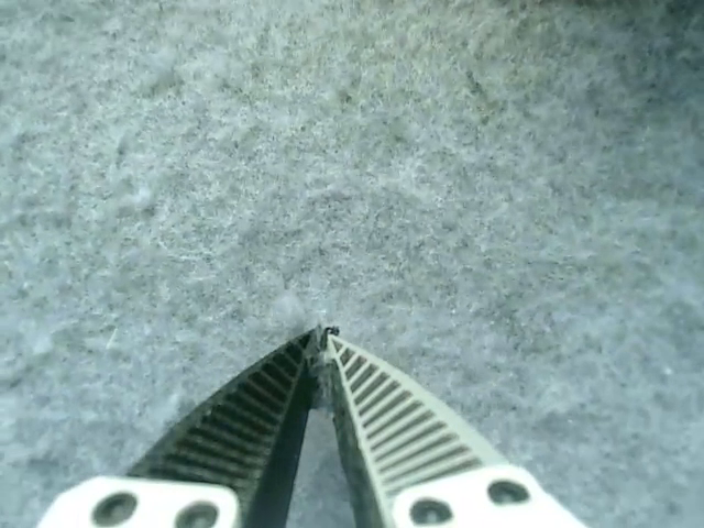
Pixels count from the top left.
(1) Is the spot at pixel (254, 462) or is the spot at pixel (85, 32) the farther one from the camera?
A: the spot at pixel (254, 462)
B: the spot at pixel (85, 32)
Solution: B: the spot at pixel (85, 32)
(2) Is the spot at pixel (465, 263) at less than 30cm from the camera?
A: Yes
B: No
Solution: A: Yes
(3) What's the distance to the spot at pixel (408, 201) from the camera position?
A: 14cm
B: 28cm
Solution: A: 14cm
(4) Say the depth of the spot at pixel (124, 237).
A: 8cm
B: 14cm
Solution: B: 14cm
